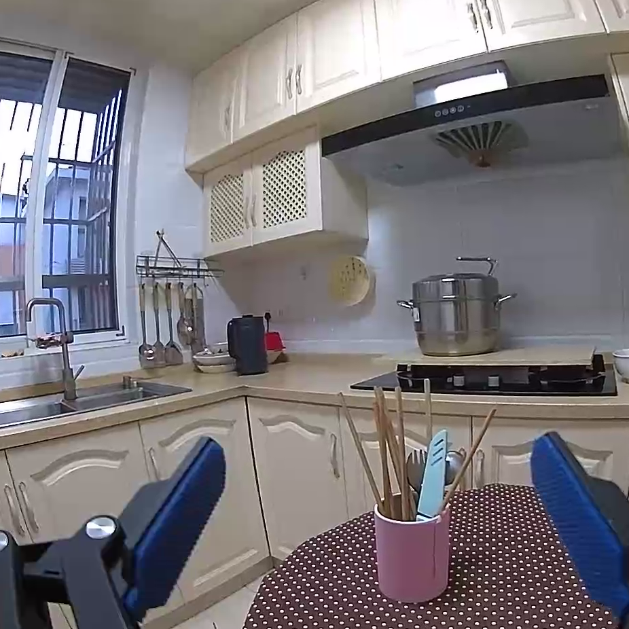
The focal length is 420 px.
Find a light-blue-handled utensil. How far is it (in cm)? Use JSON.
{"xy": [433, 473], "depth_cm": 44.4}
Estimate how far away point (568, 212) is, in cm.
133.4
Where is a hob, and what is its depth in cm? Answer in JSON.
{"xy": [484, 378], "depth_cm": 109.0}
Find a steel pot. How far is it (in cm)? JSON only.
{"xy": [458, 313], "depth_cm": 121.8}
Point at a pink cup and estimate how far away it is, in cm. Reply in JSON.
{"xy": [412, 555], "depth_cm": 38.4}
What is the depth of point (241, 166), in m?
1.723
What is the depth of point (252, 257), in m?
1.913
